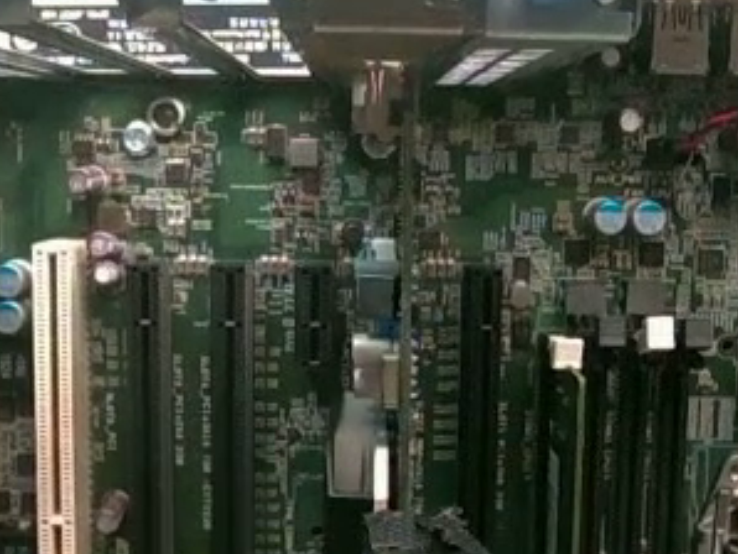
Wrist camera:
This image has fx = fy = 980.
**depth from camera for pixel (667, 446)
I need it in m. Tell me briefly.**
0.246 m or so.

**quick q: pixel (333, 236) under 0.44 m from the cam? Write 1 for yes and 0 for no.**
1

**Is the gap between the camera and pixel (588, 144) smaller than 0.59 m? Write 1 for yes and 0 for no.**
1

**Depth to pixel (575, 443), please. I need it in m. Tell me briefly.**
That's 0.219 m.

